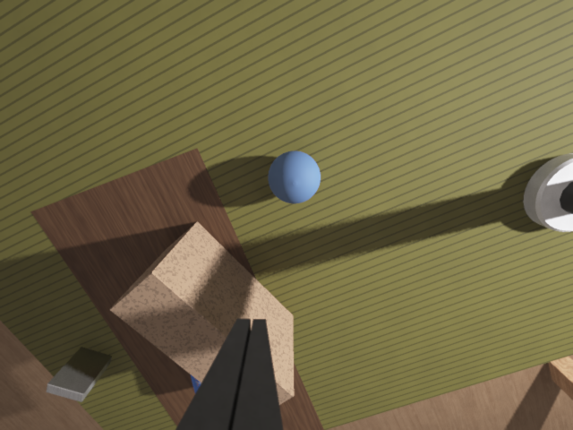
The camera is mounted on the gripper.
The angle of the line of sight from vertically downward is 19 degrees.
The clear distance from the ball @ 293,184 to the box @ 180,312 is 10.3 cm.
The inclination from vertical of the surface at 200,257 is 0 degrees.
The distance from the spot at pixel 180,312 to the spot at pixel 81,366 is 27.5 cm.
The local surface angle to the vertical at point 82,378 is 0 degrees.
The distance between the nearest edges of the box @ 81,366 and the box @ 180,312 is 19.9 cm.
